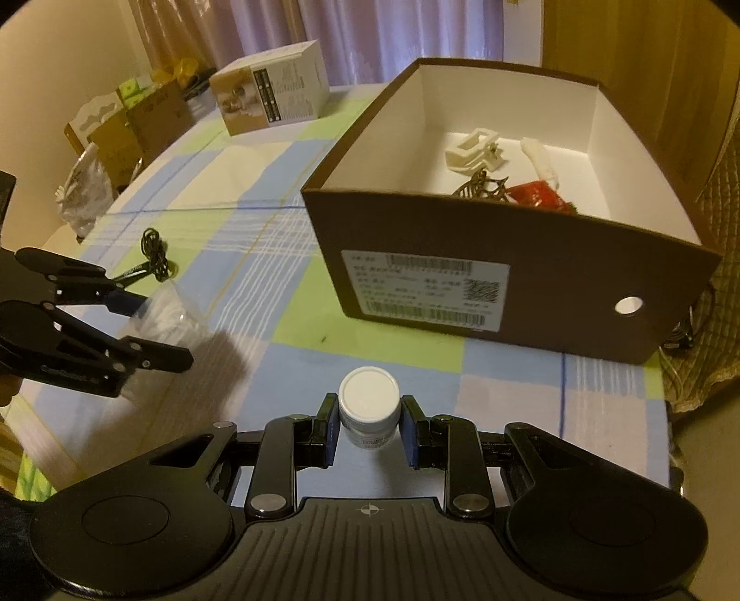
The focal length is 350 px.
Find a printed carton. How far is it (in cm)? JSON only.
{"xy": [268, 93], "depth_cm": 48.8}
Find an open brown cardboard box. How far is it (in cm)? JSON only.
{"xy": [500, 258], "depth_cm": 17.7}
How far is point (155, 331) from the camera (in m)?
0.213
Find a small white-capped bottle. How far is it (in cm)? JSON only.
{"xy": [368, 407], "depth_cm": 12.2}
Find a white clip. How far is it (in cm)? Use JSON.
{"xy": [473, 150], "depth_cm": 35.2}
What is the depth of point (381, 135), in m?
0.280
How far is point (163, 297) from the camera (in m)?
0.225
